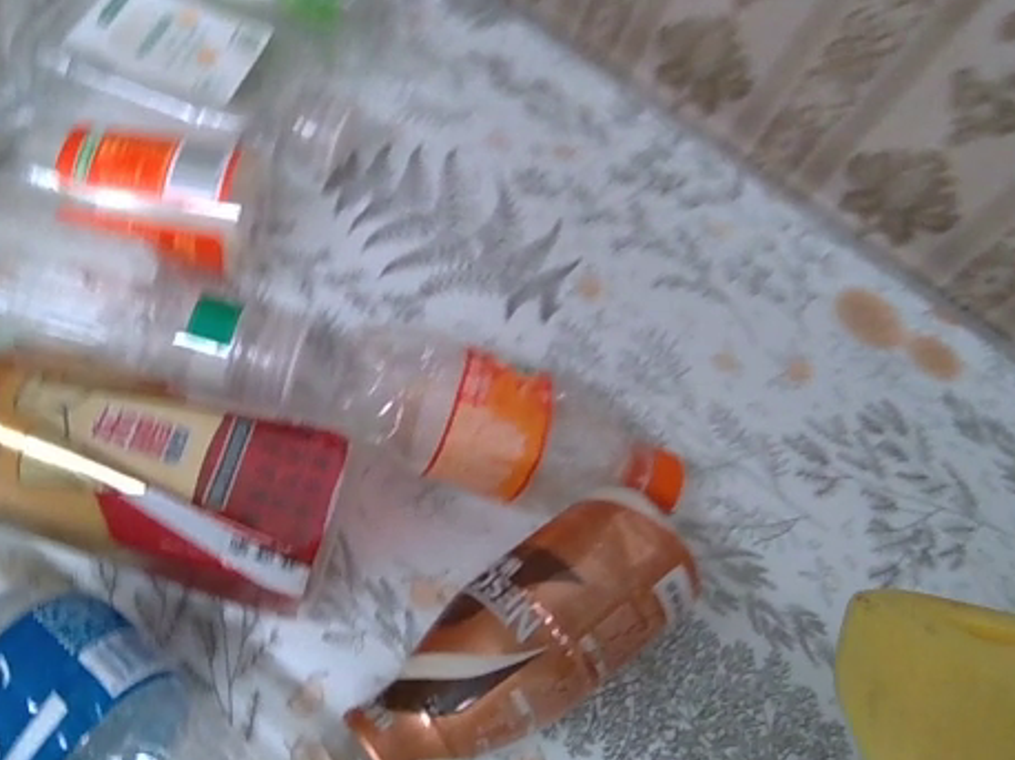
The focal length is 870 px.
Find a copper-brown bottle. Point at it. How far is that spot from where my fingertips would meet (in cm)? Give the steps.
Where the fingertips would meet: at (409, 639), depth ≈ 9.3 cm
Copper-brown bottle: at (561, 610), depth ≈ 30.2 cm
Ahead = object depth − fingertip depth = 30.2 − 9.3 = 20.9 cm
Right of the fingertips ≈ 5.6 cm
Down from the fingertips ≈ 7.0 cm
Distance = √(ahead² + right² + down²) = √(20.9² + 5.6² + 7.0²) = 22.7 cm
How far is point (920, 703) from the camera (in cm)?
8.0
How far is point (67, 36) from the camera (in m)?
0.419
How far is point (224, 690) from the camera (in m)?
0.324
